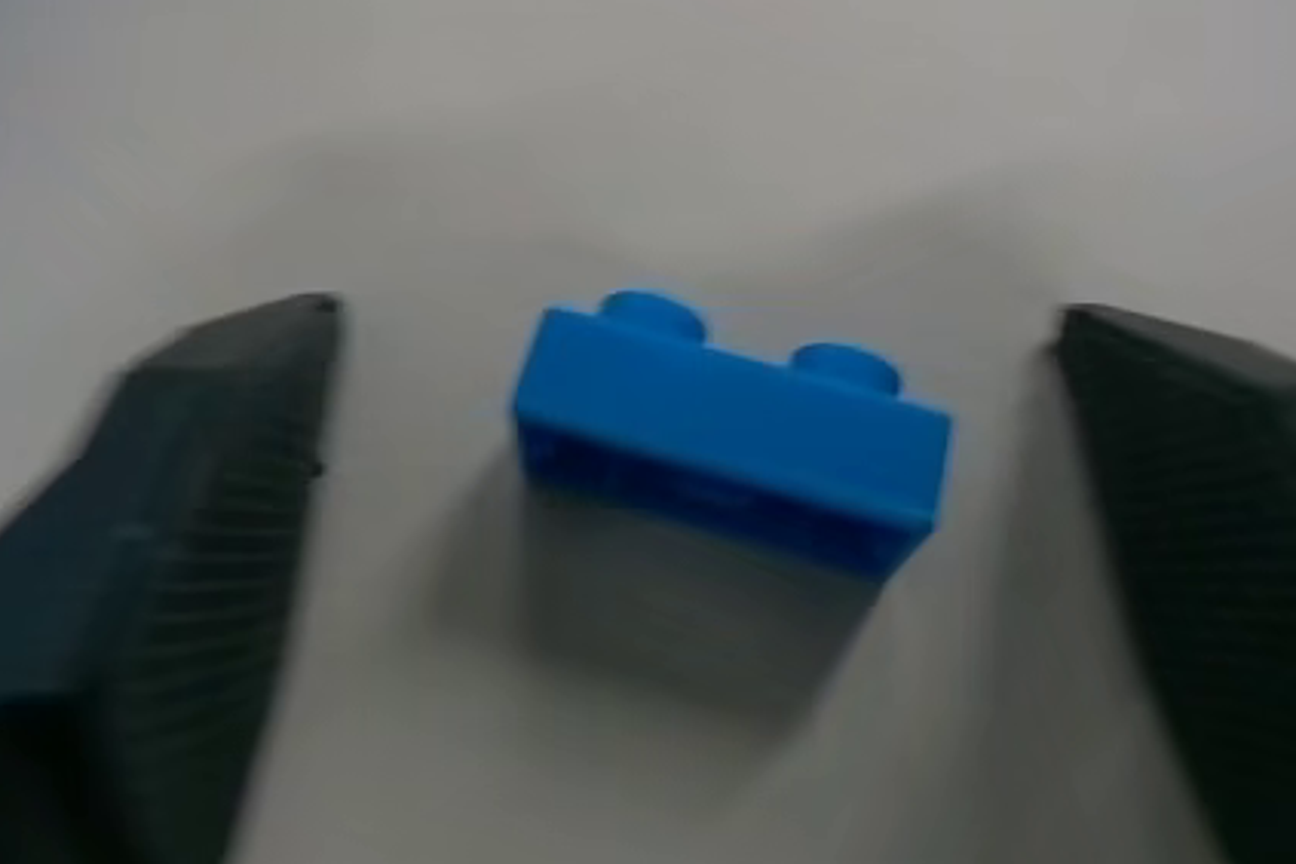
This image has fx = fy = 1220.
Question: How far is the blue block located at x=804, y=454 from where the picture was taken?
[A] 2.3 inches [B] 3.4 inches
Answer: [B] 3.4 inches

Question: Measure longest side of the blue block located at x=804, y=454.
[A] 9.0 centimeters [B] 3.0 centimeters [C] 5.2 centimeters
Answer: [B] 3.0 centimeters

